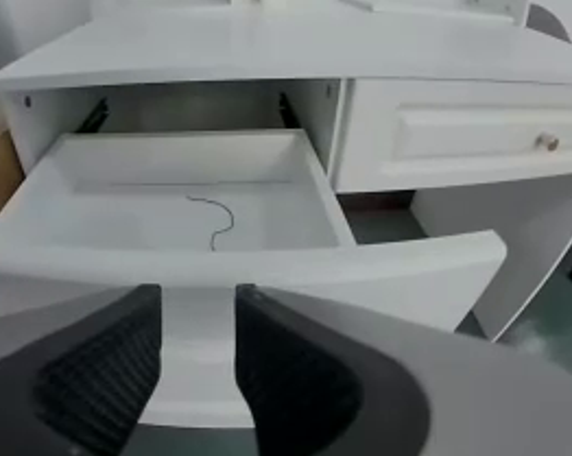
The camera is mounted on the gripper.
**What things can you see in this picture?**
There is a white desk with drawers, a thin dark curved strand, a small round knob, and two dark gripper fingers.

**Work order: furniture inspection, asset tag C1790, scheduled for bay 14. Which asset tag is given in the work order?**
C1790

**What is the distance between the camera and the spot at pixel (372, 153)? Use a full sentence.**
Measured from the camera, the spot at pixel (372, 153) is 37.9 centimeters away.

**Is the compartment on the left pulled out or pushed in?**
It is pulled out, so its inside is visible.

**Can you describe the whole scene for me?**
A gripper with two dark, ribbed fingers faces a piece of white furniture with a flat top. On the left, a section is pulled out on dark runners and holds only a thin, dark, curved strand, while the panel on the right has a small round knob.

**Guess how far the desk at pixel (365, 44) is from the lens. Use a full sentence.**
The desk at pixel (365, 44) has a depth from the camera of 36.3 centimeters.

